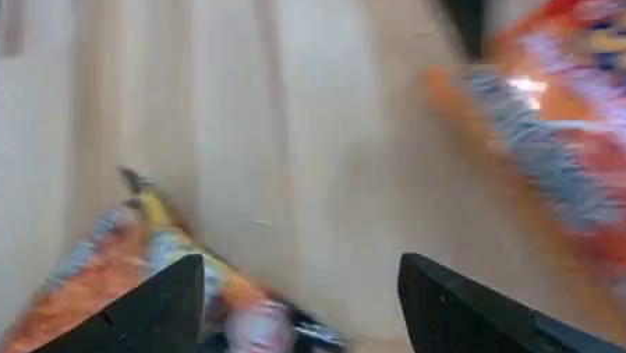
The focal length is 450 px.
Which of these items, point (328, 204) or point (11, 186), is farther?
point (11, 186)

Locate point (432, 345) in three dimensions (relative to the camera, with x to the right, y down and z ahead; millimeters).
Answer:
(23, 33, 91)

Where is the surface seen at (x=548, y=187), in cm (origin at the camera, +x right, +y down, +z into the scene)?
(7.4, 0.4, 15.1)

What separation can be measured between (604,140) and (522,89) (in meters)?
0.029

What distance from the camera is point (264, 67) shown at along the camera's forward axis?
231 mm

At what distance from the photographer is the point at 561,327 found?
7.2cm

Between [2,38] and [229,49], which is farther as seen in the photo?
[2,38]

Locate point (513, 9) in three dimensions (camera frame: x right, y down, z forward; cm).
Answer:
(8.7, -7.3, 21.4)

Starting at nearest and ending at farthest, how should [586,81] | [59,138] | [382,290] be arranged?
[586,81] → [382,290] → [59,138]

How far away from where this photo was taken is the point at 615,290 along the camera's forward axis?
0.144m

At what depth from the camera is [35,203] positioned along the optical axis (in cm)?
23.4

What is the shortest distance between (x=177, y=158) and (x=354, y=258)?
10.1 centimetres

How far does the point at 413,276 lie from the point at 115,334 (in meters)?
0.061

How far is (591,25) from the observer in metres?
0.170

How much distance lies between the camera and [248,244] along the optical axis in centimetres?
20.5

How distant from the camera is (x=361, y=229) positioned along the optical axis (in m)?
0.197

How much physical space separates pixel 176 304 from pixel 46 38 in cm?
25.7

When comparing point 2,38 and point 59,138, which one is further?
point 2,38

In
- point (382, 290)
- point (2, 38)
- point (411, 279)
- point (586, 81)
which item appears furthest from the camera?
point (2, 38)

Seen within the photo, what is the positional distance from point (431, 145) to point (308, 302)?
85 mm

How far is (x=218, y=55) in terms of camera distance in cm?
23.9

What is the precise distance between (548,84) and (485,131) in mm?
26

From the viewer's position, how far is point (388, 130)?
209 mm
